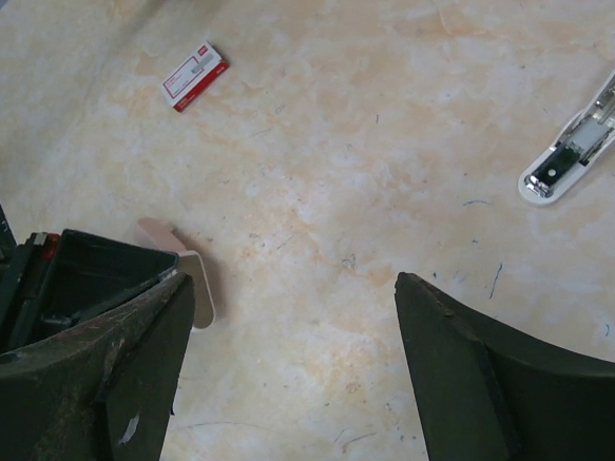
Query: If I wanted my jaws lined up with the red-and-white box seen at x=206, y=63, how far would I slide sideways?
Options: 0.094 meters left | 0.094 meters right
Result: 0.094 meters left
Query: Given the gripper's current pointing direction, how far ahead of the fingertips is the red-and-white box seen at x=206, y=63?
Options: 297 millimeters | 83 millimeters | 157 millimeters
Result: 297 millimeters
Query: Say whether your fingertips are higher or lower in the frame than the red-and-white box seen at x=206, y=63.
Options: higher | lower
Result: lower
